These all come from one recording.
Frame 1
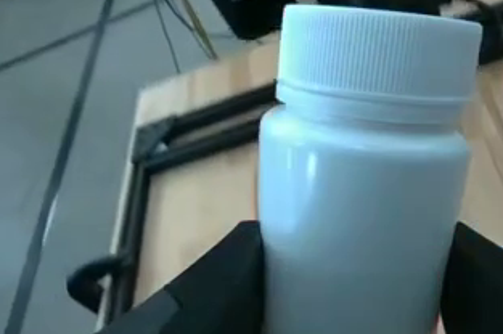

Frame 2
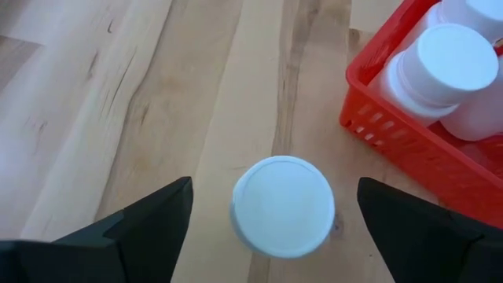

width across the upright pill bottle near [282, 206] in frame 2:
36 millimeters.
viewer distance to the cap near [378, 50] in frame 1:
78 millimeters.
